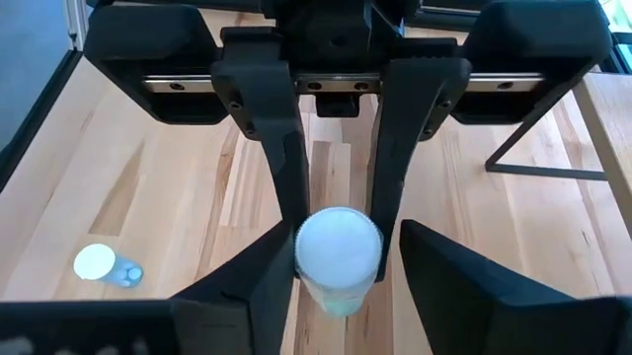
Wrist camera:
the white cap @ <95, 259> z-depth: 244 mm
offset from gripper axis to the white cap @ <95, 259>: 186 mm to the left, 89 mm down
